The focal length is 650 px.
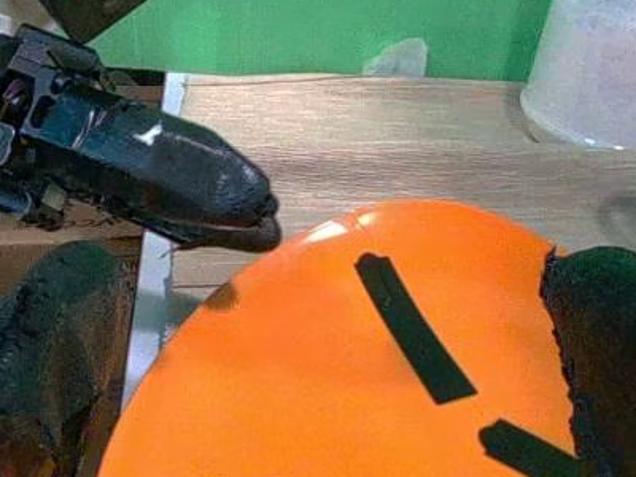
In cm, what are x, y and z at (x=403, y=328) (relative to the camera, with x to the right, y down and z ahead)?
(3.3, 3.5, 25.1)

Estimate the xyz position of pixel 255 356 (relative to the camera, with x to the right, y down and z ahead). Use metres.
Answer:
(-0.023, 0.042, 0.230)

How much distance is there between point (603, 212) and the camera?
0.32 m

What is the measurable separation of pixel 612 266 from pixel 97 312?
6.9 cm

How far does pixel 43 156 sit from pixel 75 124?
1.3 cm

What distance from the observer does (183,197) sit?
0.16m

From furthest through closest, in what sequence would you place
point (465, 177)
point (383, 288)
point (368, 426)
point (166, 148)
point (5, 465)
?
point (465, 177)
point (383, 288)
point (368, 426)
point (166, 148)
point (5, 465)

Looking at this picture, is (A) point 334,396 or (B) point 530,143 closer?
(A) point 334,396

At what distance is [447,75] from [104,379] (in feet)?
1.33

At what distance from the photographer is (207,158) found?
16.3 centimetres

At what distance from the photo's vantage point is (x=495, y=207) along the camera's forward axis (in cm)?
32.0

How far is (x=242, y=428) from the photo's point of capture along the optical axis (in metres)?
0.21

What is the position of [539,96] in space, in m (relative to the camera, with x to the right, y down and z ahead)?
(0.133, -0.086, 0.389)

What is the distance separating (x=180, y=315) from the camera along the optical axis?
10.09 inches

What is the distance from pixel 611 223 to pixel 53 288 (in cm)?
29.7

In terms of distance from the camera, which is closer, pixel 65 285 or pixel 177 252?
pixel 65 285

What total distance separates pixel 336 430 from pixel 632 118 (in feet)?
0.83

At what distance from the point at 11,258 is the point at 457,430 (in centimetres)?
47.1

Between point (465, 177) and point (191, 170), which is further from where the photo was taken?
point (465, 177)

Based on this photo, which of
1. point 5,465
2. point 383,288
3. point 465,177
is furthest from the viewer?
point 465,177

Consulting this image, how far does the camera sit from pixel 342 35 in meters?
0.43

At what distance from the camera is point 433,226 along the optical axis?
11.30 inches

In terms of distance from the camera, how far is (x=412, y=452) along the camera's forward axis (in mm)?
208
